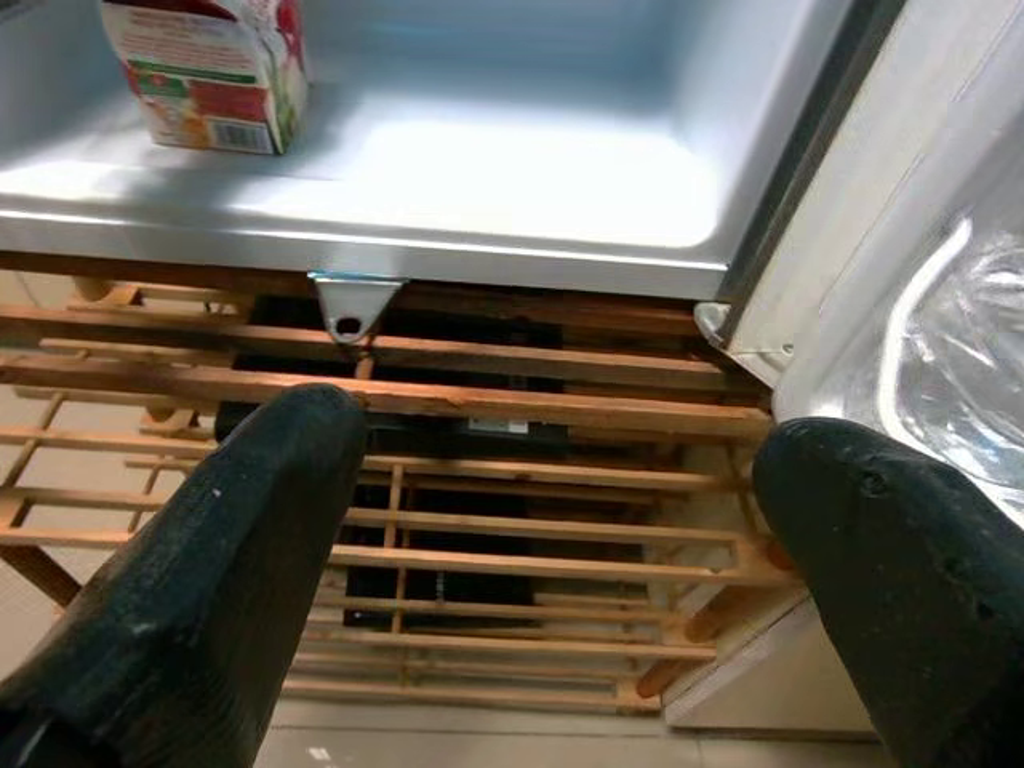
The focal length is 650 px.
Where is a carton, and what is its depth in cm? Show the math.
Position in the image: (207, 72)
Opposite edges: (127, 77), (304, 77)
Apparent size = 304 - 127 = 177 px
Actual size ≈ 8.5 cm
Distance = focal length × actual size / apparent size = 650 × 8.5 / 177 = 31.2 cm
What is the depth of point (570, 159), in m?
0.387
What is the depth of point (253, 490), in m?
0.068
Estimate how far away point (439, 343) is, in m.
0.332
